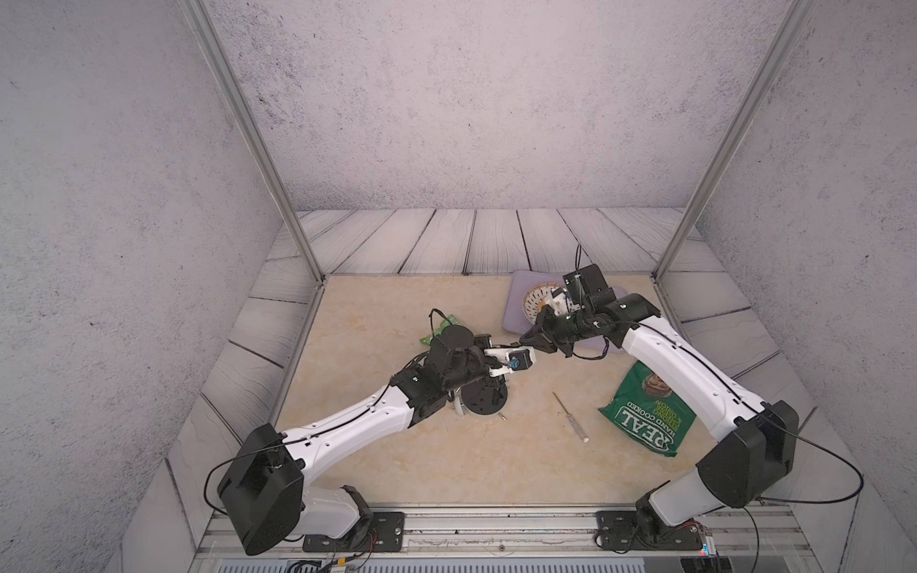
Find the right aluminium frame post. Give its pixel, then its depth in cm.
(800, 9), 70.6 cm
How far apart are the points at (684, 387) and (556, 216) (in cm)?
71.7
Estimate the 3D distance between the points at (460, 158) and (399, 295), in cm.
47.8
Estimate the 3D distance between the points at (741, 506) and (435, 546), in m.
0.558
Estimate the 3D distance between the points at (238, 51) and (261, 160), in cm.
23.5
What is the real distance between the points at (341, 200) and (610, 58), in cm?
77.4
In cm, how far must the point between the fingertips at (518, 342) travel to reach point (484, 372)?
14.4
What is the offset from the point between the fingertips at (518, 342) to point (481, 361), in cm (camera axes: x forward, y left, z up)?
-11.5, 8.5, -2.2
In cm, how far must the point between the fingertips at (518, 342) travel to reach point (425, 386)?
26.2
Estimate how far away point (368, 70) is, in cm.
80.7
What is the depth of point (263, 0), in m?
0.717
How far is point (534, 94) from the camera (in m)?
0.850
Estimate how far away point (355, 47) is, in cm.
77.5
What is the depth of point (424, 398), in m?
0.569
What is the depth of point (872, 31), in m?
0.603
